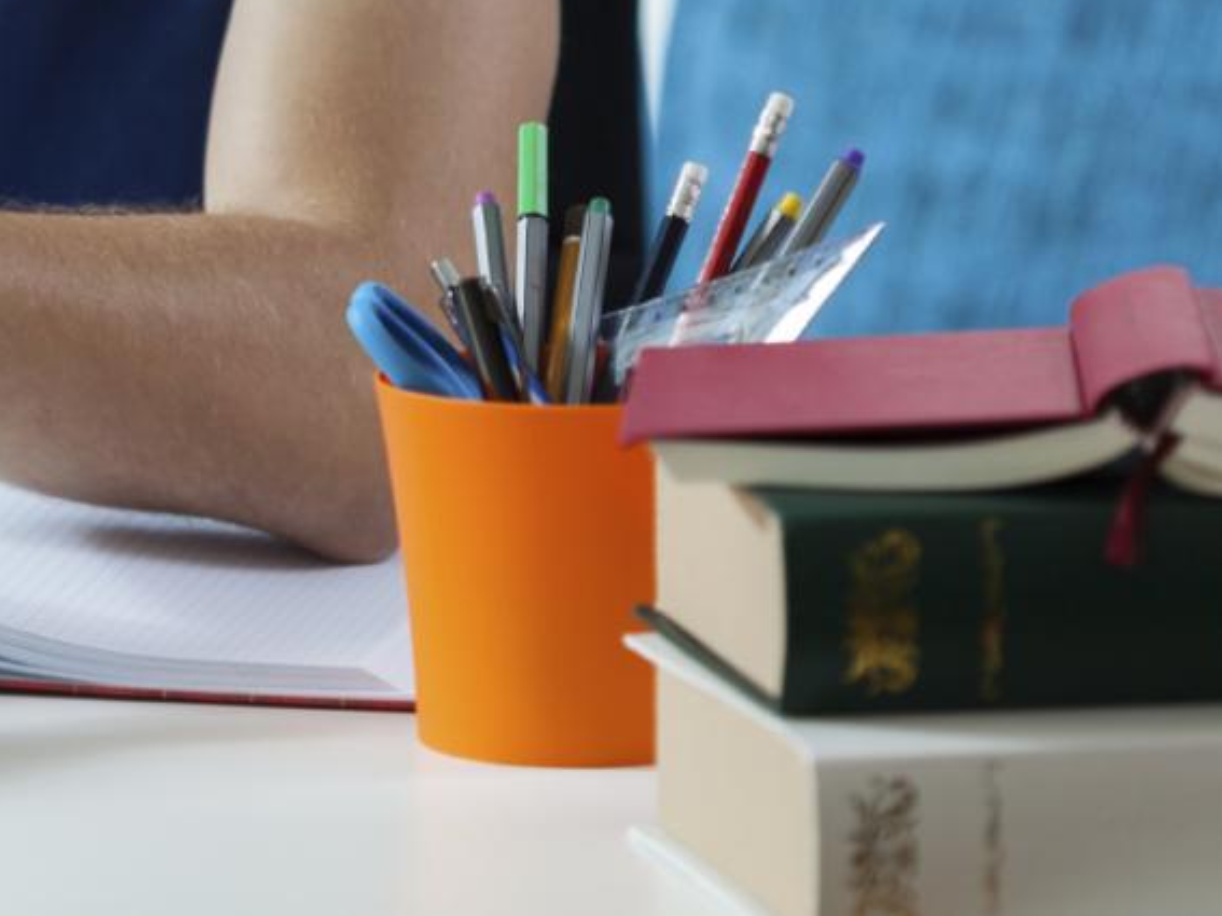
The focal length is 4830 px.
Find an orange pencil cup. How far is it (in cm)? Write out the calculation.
Location: (522, 574)
Endpoints: (485, 401), (557, 761)
Size in pixels = sqrt((557 - 485)^2 + (761 - 401)^2) = 367 px
Actual size: about 9.5 cm
Distance = focal length * actual size / size in pixels = 4830 * 9.5 / 367 = 125.0 cm
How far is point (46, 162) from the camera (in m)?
1.937
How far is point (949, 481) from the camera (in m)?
1.071
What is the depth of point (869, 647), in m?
1.065
